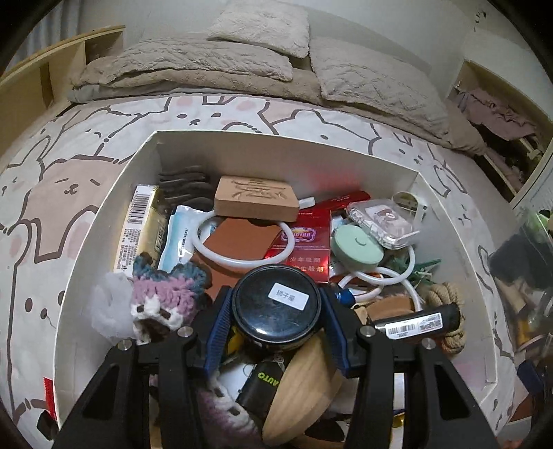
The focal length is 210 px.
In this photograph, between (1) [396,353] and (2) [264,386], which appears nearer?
(1) [396,353]

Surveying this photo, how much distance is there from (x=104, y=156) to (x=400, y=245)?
49.4 centimetres

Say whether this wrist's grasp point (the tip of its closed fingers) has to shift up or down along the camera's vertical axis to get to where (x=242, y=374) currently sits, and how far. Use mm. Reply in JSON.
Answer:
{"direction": "down", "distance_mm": 44}

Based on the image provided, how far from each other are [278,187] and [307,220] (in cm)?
4.8

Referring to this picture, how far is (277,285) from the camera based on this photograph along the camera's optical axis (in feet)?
0.362

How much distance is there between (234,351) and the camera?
108 millimetres

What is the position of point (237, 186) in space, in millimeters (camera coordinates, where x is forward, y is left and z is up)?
(195, 34, 48)

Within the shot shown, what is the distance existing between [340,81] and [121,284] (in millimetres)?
787

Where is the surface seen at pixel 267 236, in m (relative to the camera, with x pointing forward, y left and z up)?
(0.169, 0.005, 0.000)

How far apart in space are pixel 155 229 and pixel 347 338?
0.148 m

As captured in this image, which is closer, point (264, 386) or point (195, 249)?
point (264, 386)

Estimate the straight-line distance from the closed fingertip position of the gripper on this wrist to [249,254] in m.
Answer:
0.035

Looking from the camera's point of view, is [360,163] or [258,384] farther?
[360,163]

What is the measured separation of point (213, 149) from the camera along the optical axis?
7.35 inches

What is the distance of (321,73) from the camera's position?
587 millimetres

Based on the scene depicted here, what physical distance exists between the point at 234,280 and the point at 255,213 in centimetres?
6.7

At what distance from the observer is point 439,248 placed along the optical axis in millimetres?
180

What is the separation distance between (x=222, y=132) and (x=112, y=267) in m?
0.147

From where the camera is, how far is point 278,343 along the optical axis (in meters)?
0.091

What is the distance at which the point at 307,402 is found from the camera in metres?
0.082

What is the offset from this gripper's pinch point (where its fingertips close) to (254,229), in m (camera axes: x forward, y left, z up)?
(0.042, 0.016, 0.041)

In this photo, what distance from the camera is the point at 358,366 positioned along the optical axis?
0.202 ft

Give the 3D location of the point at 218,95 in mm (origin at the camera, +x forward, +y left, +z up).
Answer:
(481, 155, 392)

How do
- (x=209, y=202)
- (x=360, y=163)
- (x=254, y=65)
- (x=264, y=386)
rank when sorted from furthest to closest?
1. (x=254, y=65)
2. (x=360, y=163)
3. (x=209, y=202)
4. (x=264, y=386)

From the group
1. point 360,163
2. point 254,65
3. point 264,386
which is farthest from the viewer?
point 254,65

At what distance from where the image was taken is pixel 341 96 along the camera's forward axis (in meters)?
0.574

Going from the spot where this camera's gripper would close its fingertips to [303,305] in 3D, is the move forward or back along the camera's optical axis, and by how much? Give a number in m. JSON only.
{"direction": "back", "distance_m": 0.028}
